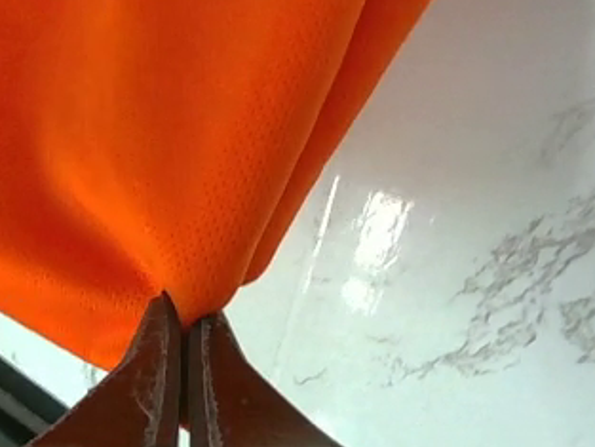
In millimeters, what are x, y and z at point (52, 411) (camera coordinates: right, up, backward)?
(-112, -87, -331)

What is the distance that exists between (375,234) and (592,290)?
6.0cm

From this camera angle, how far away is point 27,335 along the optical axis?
0.33m

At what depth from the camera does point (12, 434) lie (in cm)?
33.6

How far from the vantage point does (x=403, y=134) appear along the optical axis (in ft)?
0.71

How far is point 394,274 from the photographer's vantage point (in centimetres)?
22.9

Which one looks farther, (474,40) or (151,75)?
(474,40)

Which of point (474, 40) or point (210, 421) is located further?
point (474, 40)

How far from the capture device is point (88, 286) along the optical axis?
0.15m

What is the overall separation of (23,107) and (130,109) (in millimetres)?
33

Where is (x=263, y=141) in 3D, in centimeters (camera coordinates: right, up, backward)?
(-0.7, 1.6, -14.4)

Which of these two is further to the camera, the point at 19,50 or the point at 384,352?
the point at 384,352

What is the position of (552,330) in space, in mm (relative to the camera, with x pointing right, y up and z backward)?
(68, -29, -210)

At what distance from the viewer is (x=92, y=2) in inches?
6.87

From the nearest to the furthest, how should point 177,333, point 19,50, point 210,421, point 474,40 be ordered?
1. point 210,421
2. point 177,333
3. point 19,50
4. point 474,40

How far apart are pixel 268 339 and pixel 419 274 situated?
0.200 feet

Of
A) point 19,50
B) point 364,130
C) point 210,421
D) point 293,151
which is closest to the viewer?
point 210,421

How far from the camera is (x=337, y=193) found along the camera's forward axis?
0.23 meters

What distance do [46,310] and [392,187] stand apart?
0.11 meters

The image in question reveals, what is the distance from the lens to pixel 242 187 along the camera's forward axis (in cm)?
14.2

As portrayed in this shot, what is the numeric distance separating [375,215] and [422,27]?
0.183ft

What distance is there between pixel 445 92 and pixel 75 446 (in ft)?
0.52

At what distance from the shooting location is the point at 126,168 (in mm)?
151
